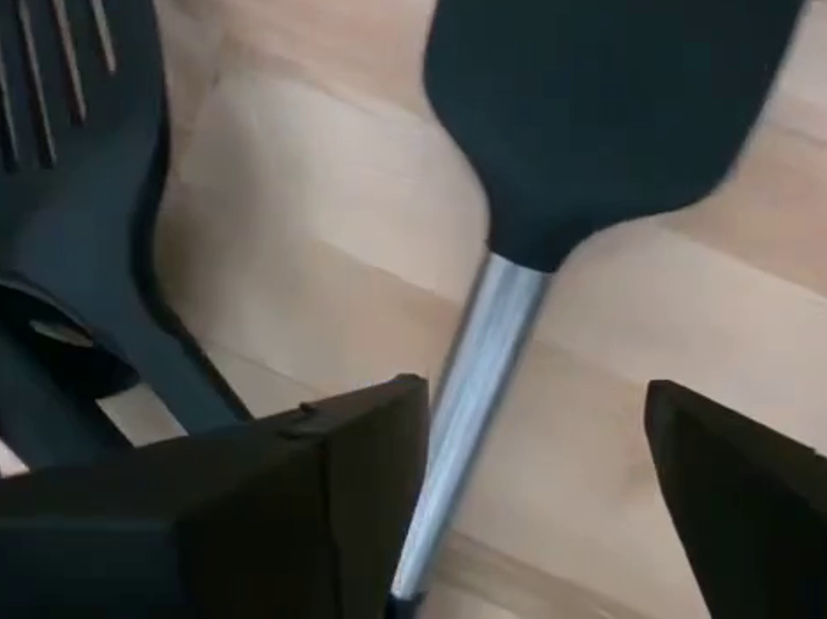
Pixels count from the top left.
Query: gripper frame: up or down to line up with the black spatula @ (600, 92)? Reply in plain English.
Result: For pointing at the black spatula @ (600, 92), the required vertical shift in the gripper frame is up.
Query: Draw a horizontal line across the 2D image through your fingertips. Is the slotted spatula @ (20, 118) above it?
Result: Yep.
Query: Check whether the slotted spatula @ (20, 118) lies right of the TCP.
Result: nope
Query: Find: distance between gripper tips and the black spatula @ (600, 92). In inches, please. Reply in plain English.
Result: The distance from the fingertips to the black spatula @ (600, 92) is 2.7in.
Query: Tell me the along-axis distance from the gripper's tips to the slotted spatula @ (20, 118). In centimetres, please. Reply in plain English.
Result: The slotted spatula @ (20, 118) lies ahead of the gripper tips, along the gripper axis, by 3.9cm.
